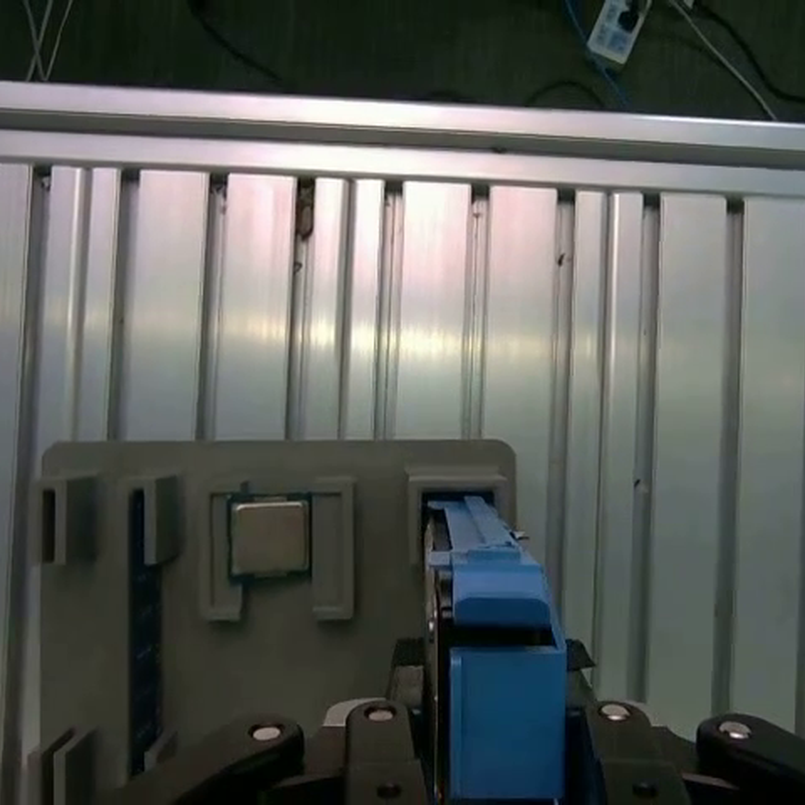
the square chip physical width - 33 mm
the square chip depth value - 280 mm
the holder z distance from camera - 283 mm
